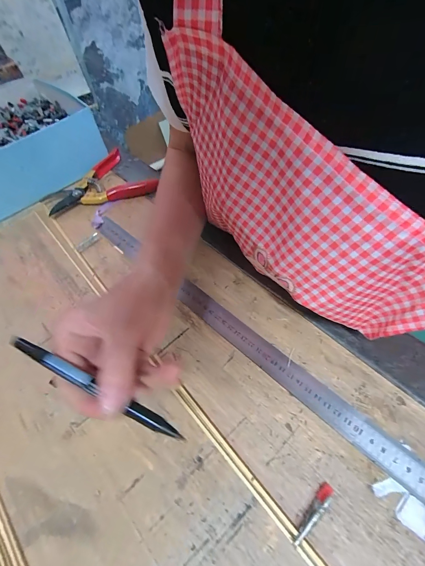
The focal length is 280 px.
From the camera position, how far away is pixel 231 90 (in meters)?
0.185

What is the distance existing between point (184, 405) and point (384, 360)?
0.663 ft

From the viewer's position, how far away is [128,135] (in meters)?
1.094

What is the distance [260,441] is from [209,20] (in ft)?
1.023

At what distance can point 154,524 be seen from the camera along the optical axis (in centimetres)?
21.9

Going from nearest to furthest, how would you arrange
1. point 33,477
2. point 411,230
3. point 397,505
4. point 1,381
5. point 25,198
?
point 411,230, point 397,505, point 33,477, point 1,381, point 25,198

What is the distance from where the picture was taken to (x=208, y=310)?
0.330m

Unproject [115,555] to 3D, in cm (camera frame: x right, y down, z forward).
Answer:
(-7.2, 20.3, 20.9)

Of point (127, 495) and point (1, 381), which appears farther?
point (1, 381)

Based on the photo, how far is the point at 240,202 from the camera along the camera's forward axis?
0.768 ft

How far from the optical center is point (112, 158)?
52.6 centimetres

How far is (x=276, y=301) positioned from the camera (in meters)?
0.333

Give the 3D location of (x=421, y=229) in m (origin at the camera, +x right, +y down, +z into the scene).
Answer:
(0.127, -0.032, 0.170)

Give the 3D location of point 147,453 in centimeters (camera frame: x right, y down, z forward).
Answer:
(-5.7, 15.1, 24.8)

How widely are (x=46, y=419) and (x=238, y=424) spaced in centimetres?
18.4

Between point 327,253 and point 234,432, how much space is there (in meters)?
0.176

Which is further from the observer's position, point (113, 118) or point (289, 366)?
point (113, 118)

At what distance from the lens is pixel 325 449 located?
0.789 ft

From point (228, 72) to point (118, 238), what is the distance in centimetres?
28.4

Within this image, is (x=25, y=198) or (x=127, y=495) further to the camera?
(x=25, y=198)

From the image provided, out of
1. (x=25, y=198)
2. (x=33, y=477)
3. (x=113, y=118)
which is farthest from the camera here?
(x=113, y=118)

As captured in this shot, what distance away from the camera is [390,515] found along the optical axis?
0.695ft

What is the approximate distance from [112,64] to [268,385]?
3.719 feet
